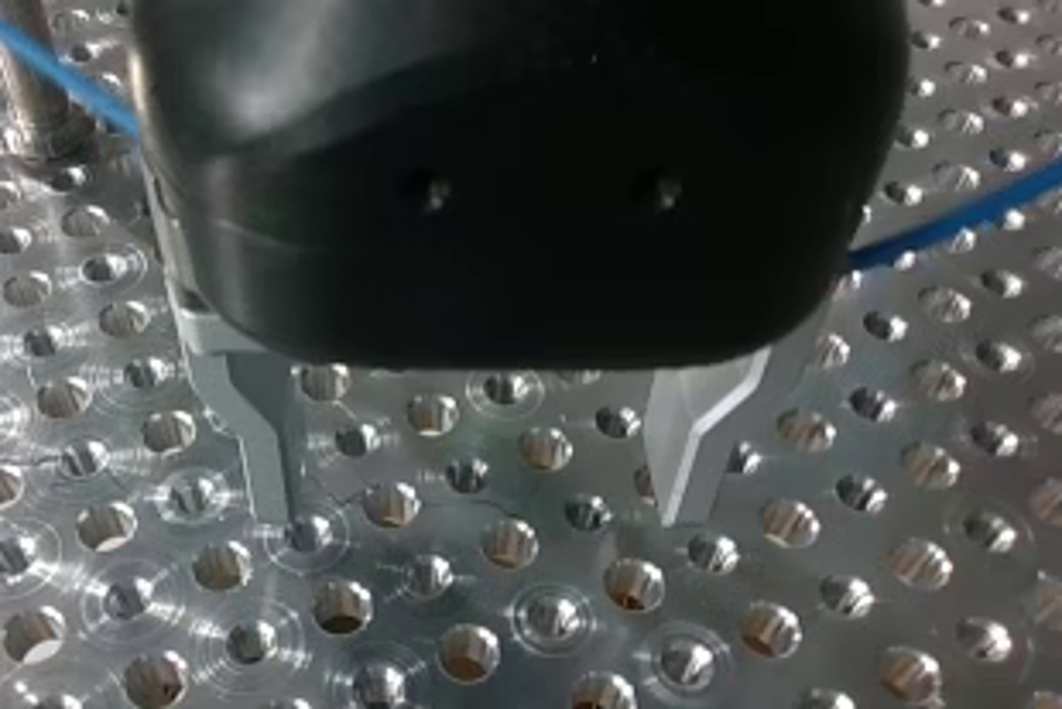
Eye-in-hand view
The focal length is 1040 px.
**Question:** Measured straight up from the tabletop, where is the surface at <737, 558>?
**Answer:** About 0 centimetres

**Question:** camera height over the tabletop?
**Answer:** About 14 centimetres

